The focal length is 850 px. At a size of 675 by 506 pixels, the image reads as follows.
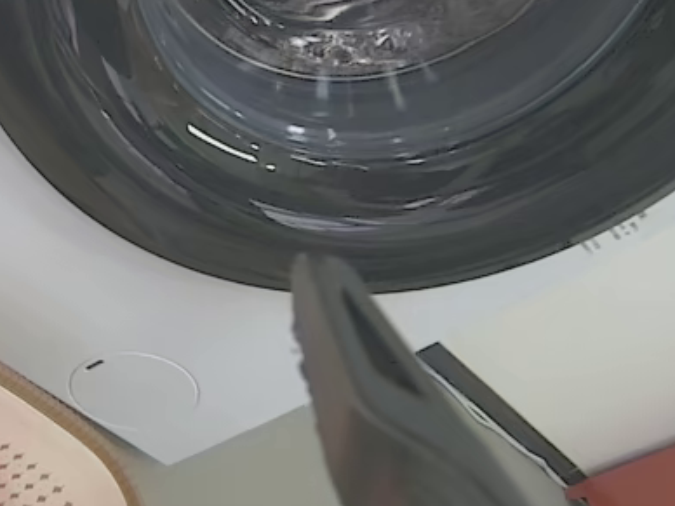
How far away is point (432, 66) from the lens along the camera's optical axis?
61.6 centimetres

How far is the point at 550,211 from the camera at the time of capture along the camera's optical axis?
25.14 inches

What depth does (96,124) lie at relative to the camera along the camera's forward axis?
54.3cm

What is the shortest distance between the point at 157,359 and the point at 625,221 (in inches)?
14.86

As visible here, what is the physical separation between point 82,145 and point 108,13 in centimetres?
9.1

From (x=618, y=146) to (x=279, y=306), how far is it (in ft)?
0.880

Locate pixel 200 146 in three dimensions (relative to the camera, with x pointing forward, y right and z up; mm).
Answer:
(583, -92, 74)

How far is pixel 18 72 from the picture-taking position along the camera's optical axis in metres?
0.507

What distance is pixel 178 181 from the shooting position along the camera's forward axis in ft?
1.917

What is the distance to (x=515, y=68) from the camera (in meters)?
0.611

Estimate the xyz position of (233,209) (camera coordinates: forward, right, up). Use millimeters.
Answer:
(607, -73, 31)

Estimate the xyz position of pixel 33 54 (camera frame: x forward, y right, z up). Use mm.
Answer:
(503, -186, 124)

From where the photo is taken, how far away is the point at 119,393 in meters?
0.761

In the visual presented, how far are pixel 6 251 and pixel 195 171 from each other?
17.5cm

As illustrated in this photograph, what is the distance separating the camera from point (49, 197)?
600 mm

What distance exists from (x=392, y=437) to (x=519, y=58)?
0.552 meters

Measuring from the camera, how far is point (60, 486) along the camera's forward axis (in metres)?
0.599
